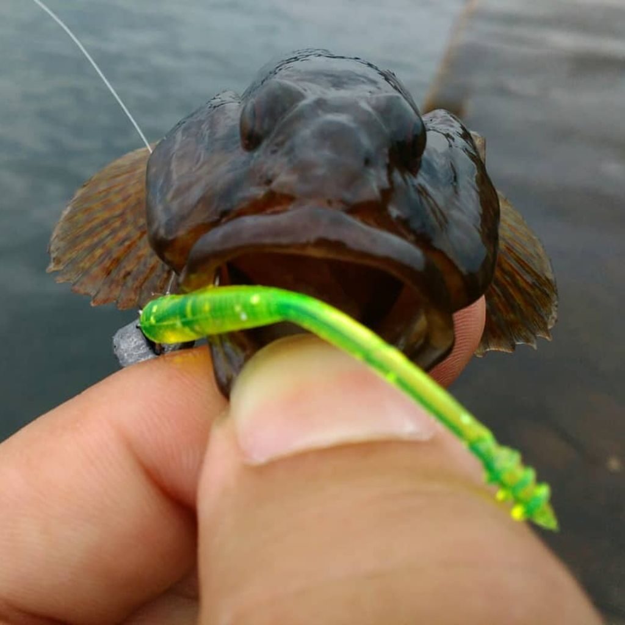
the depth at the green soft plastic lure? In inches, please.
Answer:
3.4
